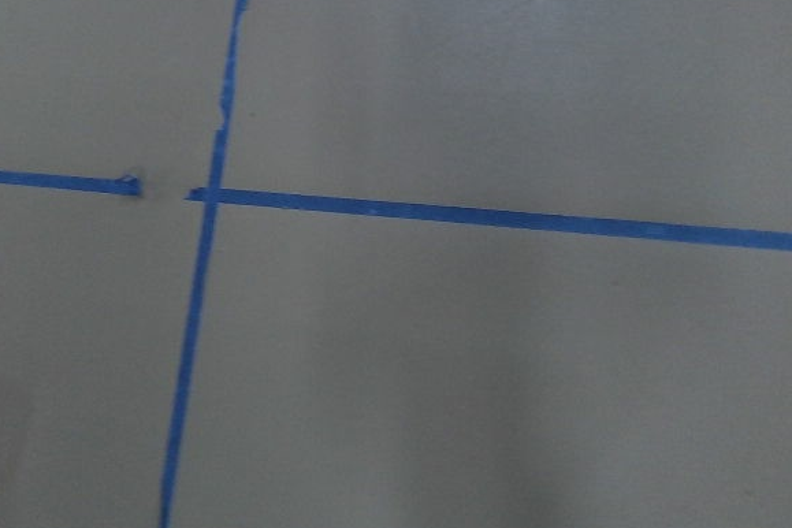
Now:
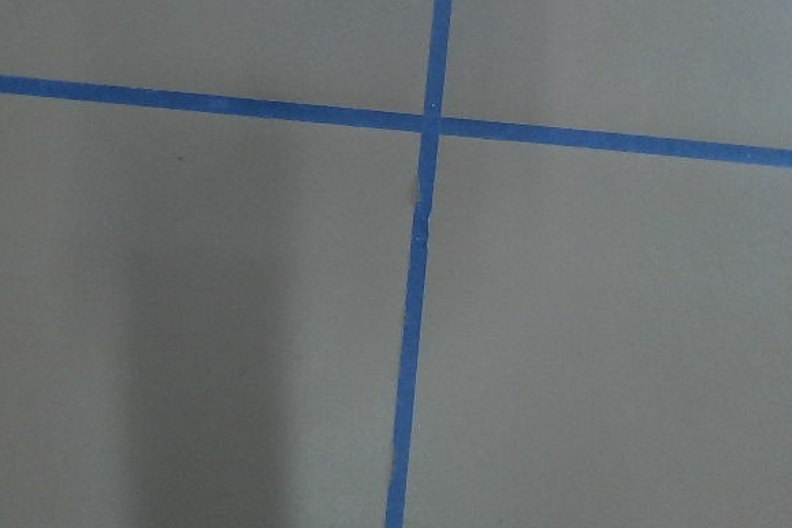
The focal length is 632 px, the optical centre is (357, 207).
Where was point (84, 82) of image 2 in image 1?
[517, 211]
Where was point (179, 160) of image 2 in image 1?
[614, 284]
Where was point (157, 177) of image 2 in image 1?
[592, 300]
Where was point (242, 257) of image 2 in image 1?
[684, 383]
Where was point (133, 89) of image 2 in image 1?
[565, 217]
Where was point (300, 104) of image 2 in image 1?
[739, 229]
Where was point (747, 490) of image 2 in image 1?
out of view
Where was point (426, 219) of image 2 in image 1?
out of view
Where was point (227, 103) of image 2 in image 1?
[661, 229]
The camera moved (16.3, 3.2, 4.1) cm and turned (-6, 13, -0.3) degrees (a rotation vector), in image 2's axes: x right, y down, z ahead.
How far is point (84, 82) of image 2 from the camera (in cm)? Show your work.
Match in image 1: (517, 211)
Lens distortion: small
Without the rotation = (517, 211) rotated by (6, -13, 0.3) degrees = (371, 146)
Parallax in x = 371 - 84 = 287 px
Pixels from centre = 371 - 357 = 14 px
Depth = (focal length * move right - pixels from centre * move ahead) / parallax = (632 * 16.3 - 14 * 4.1) / 287 = (10301.6 - 57.4) / 287 = 10244.2 / 287 = 35.7 cm
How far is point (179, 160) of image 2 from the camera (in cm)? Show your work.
Match in image 1: (614, 284)
Lens distortion: small
Without the rotation = (614, 284) rotated by (6, -13, 0.3) degrees = (457, 215)
Parallax in x = 457 - 179 = 278 px
Pixels from centre = 457 - 357 = 100 px
Depth = (focal length * move right - pixels from centre * move ahead) / parallax = (632 * 16.3 - 100 * 4.1) / 278 = (10301.6 - 410) / 278 = 9891.6 / 278 = 35.6 cm
